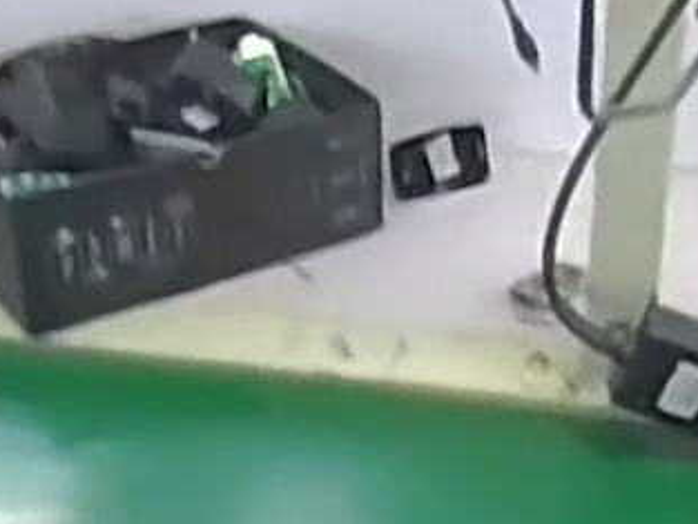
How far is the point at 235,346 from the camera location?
0.849m

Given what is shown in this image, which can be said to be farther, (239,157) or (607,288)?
(239,157)

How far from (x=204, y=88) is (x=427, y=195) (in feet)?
0.562

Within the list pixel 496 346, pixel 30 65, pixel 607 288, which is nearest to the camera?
pixel 607 288

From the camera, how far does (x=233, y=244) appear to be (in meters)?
0.893

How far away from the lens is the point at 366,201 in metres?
0.936

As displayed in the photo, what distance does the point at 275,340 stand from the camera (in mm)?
851

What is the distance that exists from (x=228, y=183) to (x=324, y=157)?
68 millimetres

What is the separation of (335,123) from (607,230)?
0.222 meters

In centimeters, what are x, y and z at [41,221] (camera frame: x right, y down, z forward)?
(-16.9, -2.2, 82.7)

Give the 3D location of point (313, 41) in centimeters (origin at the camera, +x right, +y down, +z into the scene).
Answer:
(-2.6, -16.4, 109.7)

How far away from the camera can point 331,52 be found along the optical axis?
3.594 feet

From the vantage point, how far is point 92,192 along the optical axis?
0.834 metres

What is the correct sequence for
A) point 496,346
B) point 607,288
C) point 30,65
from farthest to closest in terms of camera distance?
1. point 30,65
2. point 496,346
3. point 607,288

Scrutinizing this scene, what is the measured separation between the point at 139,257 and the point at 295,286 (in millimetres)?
103

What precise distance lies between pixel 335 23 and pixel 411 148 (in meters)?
0.136

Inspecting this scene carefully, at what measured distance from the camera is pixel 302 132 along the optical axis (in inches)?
35.42

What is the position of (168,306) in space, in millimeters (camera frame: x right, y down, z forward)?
(-105, 26, 872)

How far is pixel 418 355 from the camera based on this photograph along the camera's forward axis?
0.835 m

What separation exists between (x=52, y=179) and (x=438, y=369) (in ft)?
0.800

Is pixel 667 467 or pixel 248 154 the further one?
pixel 248 154

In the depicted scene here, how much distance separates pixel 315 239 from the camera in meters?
0.925
